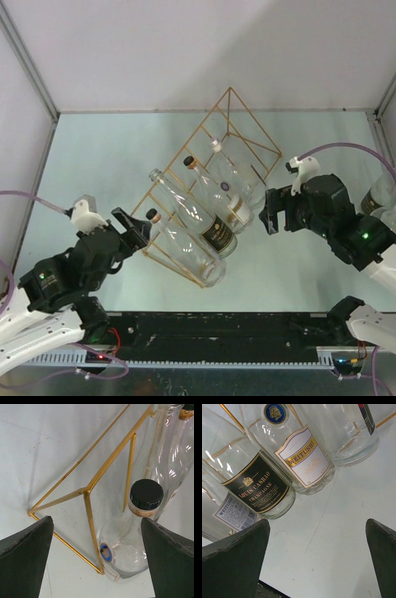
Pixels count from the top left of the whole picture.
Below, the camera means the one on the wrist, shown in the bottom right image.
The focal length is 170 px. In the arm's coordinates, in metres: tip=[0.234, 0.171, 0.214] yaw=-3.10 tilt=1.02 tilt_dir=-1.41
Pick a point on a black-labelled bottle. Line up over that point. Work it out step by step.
Black-labelled bottle: at (258, 484)
Where the gripper would land: (337, 522)
Gap right in the picture ≈ -0.112 m
Gap up in the picture ≈ 0.058 m
Picture right, in the arm's axes = (cos(yaw), sin(yaw)) = (cos(-3.10), sin(-3.10)) = (-0.999, -0.042)
Picture up, in the arm's axes = (-sin(yaw), cos(yaw)) = (0.042, -0.999)
Move = gap right × picture right + gap up × picture up = -0.112 × (-0.999, -0.042) + 0.058 × (0.042, -0.999) = (0.114, -0.053) m
Goal = tip + move = (0.234, 0.171) + (0.114, -0.053) = (0.348, 0.118) m
Length of the move = √(0.114² + (-0.053)²) = 0.126 m
Lined up to begin with (within 0.02 m)? 0.126 ≥ 0.02, so no
